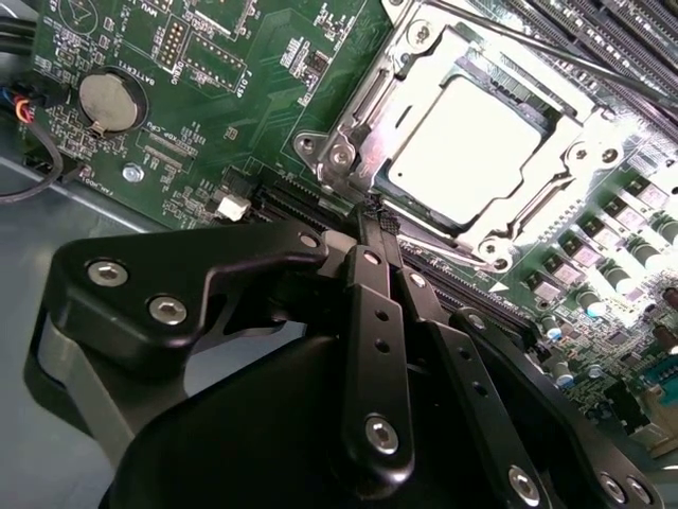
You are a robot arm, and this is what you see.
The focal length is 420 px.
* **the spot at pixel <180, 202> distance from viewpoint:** 16.9 cm
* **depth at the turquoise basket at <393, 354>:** Not in this picture
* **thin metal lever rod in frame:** Yes
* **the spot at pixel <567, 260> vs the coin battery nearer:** The coin battery
